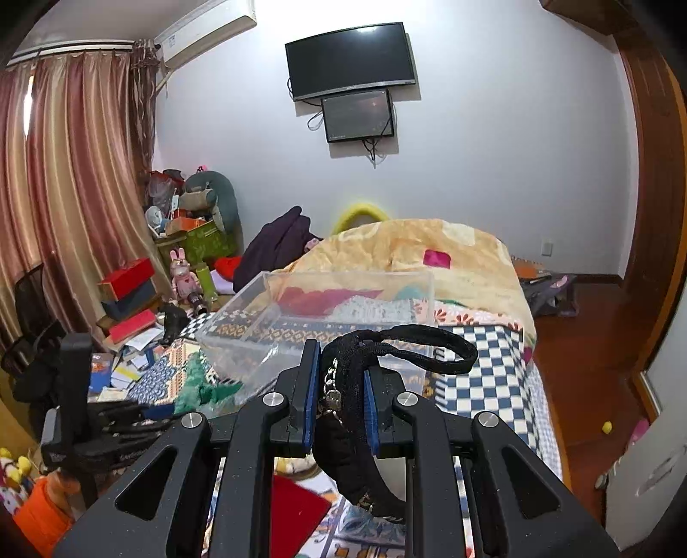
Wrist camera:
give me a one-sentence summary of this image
A black two-jaw gripper holds up a dark strapped item in a cluttered bedroom, with a bed, striped curtains and wall-mounted screens behind it.
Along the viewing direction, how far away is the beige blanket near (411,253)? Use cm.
Relative to the camera, the beige blanket near (411,253) sits at a depth of 79.1 centimetres.
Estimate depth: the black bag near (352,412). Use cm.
The black bag near (352,412) appears at a camera distance of 9.7 centimetres.
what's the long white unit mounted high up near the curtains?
It's a wall-mounted air conditioner.
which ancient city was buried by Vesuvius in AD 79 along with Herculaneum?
Pompeii
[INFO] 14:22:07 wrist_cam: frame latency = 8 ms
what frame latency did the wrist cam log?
8 ms
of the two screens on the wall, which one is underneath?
The smaller screen is below the larger one.
